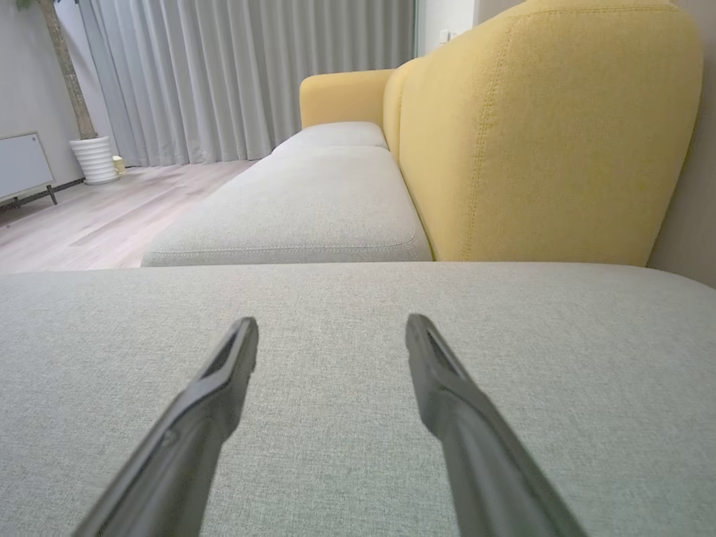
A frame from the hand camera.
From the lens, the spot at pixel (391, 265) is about 49.0 cm away.
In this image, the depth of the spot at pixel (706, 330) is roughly 33.5 cm.
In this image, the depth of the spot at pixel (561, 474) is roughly 20.6 cm.
